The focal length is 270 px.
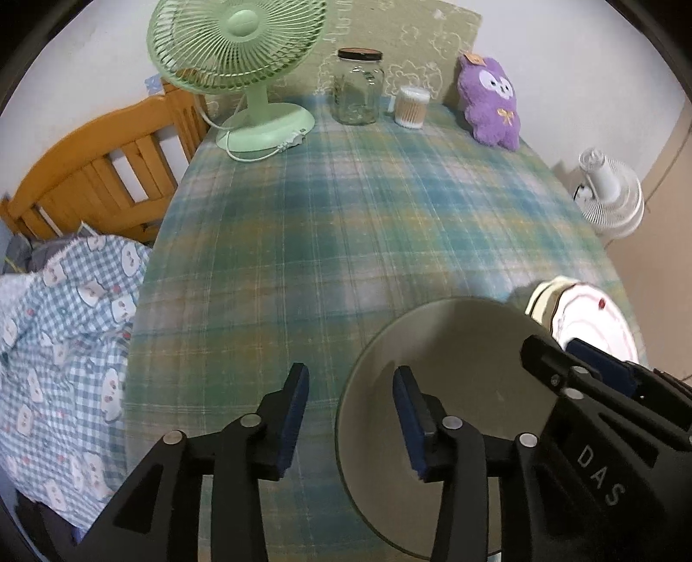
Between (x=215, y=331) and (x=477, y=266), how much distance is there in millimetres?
266

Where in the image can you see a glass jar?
(357,87)

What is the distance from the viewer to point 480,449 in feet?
0.196

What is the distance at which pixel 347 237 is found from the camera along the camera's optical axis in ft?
0.866

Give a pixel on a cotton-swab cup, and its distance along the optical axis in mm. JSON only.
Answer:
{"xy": [411, 106], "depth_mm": 357}

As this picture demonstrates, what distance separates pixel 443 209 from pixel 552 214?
222 millimetres

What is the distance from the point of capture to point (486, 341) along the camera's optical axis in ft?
0.431

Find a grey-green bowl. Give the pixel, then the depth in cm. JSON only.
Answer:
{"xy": [459, 389], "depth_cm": 13.6}

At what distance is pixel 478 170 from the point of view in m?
0.350

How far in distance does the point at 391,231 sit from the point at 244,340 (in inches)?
7.12

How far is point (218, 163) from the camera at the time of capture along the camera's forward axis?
32.2 centimetres

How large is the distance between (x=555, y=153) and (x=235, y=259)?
0.927m

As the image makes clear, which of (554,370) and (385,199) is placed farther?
(385,199)

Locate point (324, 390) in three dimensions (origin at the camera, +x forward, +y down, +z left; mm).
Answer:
(196, 68, 19)

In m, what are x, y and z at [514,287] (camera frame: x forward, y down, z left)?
(0.251, -0.016, -0.181)

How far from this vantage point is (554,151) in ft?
1.783

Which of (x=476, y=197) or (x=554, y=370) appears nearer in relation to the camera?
(x=554, y=370)

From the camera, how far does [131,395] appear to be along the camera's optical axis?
0.571 ft

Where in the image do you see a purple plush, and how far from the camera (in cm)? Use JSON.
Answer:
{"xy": [491, 104], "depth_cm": 34.5}

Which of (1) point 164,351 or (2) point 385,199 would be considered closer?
(1) point 164,351

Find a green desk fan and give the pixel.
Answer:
[242, 65]

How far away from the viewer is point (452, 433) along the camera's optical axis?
2.68 inches
